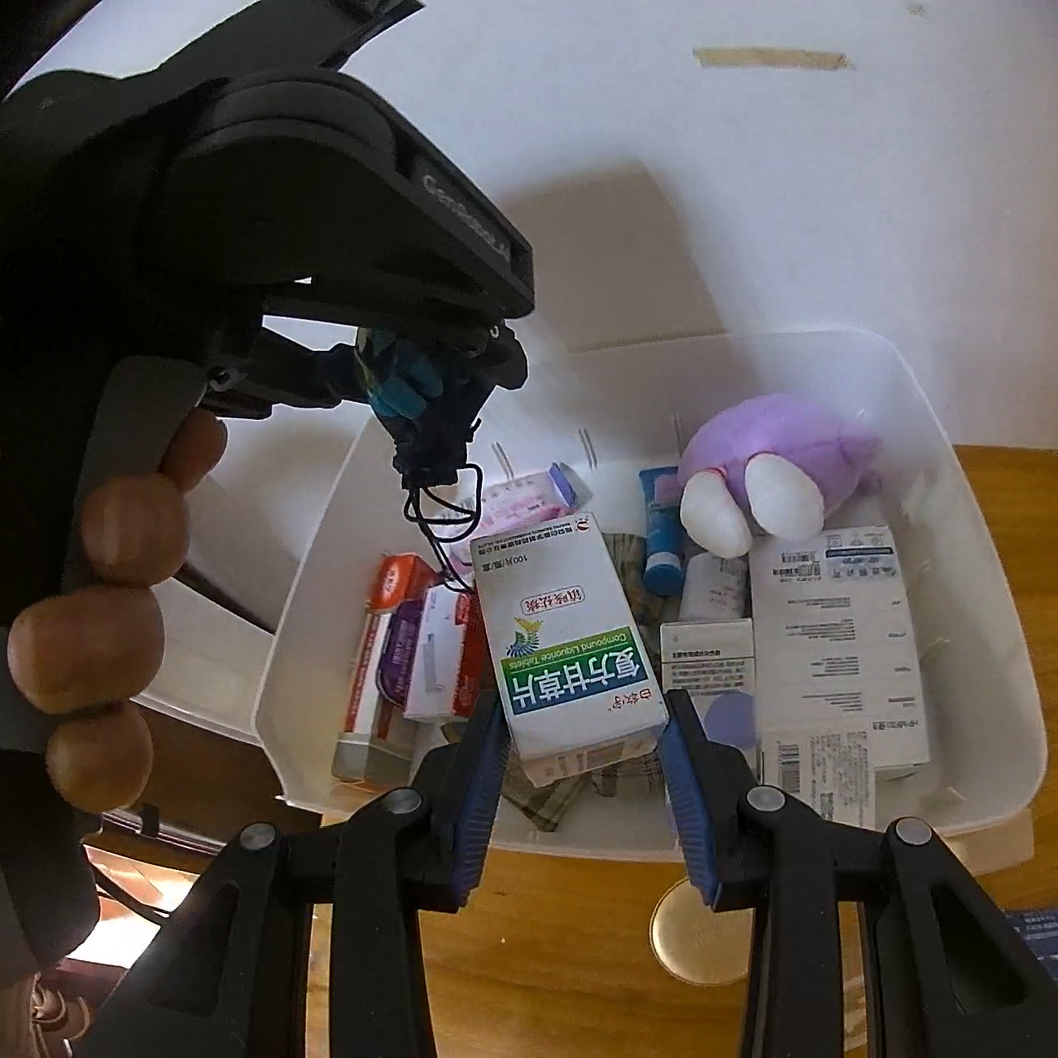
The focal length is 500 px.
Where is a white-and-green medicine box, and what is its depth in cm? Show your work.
Location: (571, 644)
Edges: (494, 667), (636, 626)
Size in pixels = √((636 - 494)² + (667 - 626)²) = 148 px
Real size ≈ 3.6 cm
Distance from the camera = focal length · real size / size in pixels = 500 · 3.6 / 148 = 12.2 cm
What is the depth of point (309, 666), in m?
0.23
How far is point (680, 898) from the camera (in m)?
0.19
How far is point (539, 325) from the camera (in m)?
0.26
